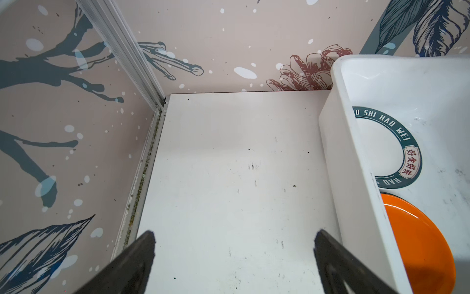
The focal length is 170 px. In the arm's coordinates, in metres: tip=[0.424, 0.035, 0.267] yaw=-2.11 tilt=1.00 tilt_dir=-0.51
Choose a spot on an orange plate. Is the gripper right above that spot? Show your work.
Orange plate: pixel (425, 250)
Spot straight below the gripper: (238, 245)
Error right in the picture ≈ 0.316 m
Error up in the picture ≈ -0.012 m
Picture right, in the arm's axes = (cos(yaw), sin(yaw)) = (cos(-2.11), sin(-2.11)) = (-0.513, -0.858)
Picture up, in the arm's axes = (-sin(yaw), cos(yaw)) = (0.858, -0.513)
Move = error right * picture right + error up * picture up = 0.316 * (-0.513, -0.858) + (-0.012) * (0.858, -0.513) = (-0.172, -0.265) m
Goal = tip + move = (0.424, 0.035) + (-0.172, -0.265) = (0.252, -0.230) m
Distance to move = sqrt((-0.172)^2 + (-0.265)^2) = 0.316 m
Lined up (within 0.02 m)? 0.316 >= 0.02, so no
